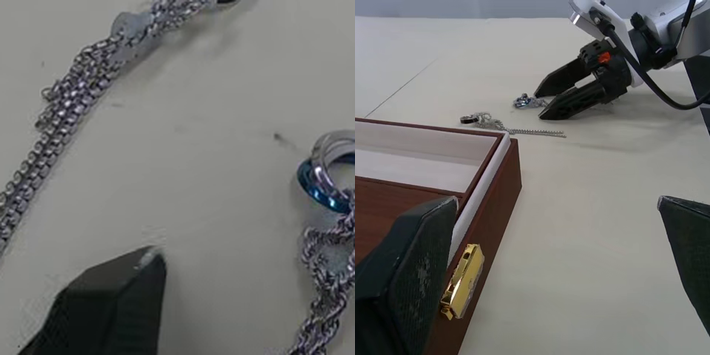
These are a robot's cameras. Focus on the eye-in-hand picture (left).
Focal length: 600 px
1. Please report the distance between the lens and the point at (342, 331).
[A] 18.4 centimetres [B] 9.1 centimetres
[B] 9.1 centimetres
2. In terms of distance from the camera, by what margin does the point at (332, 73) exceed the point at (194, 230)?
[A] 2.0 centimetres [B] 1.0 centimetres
[A] 2.0 centimetres
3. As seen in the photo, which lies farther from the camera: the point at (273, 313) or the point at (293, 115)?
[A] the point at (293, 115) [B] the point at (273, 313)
[A] the point at (293, 115)
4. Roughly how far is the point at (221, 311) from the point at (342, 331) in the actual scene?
2.0 centimetres
